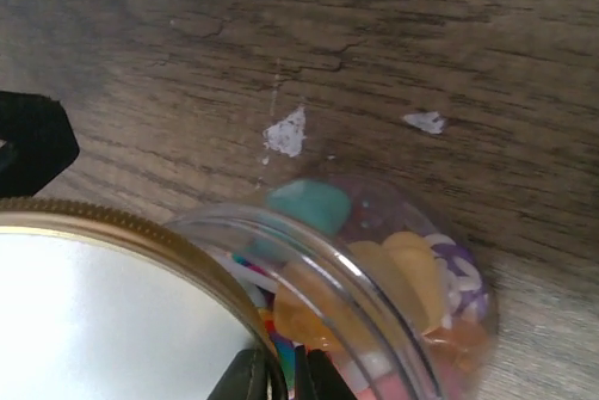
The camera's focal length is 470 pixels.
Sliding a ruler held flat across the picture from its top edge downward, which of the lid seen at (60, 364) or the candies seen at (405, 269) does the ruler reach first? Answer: the candies
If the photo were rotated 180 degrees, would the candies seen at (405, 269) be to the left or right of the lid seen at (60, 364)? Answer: left
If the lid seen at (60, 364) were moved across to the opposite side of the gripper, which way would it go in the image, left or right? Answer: right
